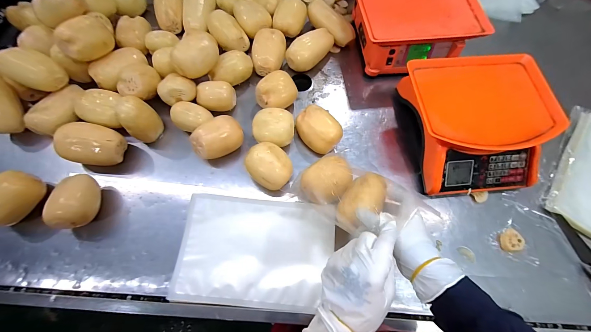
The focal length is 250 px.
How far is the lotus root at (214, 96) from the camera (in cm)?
59.8
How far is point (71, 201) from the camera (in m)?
0.472
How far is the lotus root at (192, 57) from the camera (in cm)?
57.9
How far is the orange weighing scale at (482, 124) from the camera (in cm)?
55.7
